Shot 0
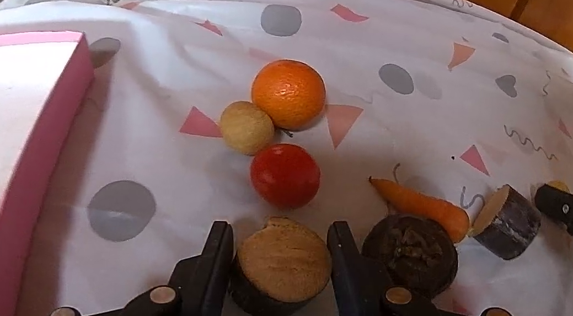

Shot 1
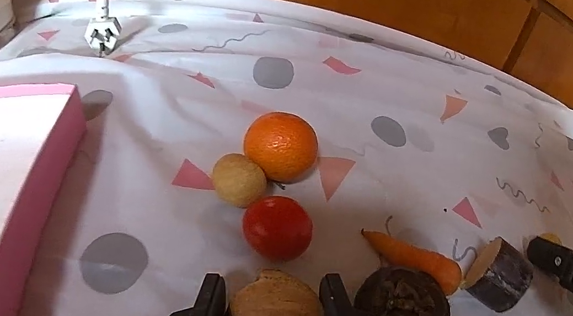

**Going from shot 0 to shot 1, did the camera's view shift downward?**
no

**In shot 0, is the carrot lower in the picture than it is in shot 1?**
no

